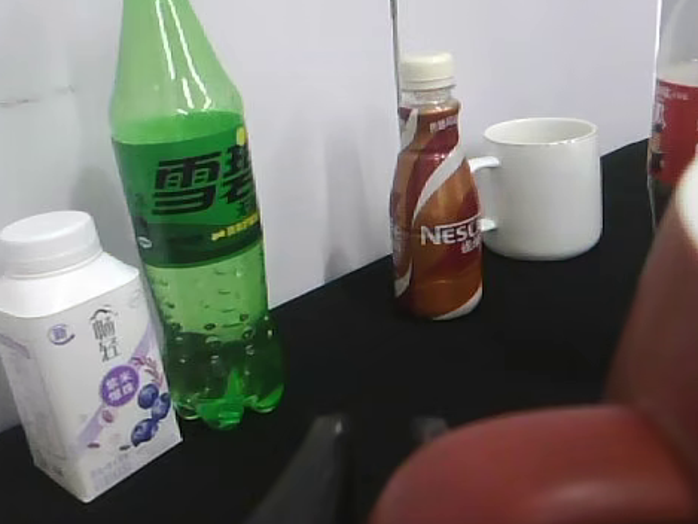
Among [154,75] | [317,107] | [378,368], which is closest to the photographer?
[154,75]

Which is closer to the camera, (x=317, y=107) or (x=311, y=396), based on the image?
(x=311, y=396)

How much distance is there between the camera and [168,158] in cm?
31.9

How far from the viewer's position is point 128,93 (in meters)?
0.32

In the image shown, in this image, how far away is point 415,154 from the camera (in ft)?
1.42

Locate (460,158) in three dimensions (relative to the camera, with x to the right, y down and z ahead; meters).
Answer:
(0.067, -0.062, 0.438)

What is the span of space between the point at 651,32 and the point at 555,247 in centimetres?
37.9

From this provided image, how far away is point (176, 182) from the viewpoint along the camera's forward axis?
323 millimetres

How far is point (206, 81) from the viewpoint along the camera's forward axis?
1.062 ft

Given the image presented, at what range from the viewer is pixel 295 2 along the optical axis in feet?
1.53

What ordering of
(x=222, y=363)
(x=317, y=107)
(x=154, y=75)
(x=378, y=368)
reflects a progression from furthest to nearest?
1. (x=317, y=107)
2. (x=378, y=368)
3. (x=222, y=363)
4. (x=154, y=75)

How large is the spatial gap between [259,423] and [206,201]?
11.7 centimetres

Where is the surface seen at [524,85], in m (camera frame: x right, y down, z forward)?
(0.155, -0.155, 0.647)

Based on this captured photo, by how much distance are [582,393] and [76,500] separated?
0.25 meters

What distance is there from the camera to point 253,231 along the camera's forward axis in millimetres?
352

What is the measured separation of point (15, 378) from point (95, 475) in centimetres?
5.7

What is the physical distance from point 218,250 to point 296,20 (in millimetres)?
199

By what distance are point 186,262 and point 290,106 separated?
0.18m

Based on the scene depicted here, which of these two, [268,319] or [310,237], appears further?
[310,237]

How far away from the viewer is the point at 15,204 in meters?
0.38

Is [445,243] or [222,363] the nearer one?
[222,363]

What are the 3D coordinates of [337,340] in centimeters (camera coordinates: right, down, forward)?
(-0.7, 4.8, 44.7)

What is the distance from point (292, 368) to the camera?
0.42m
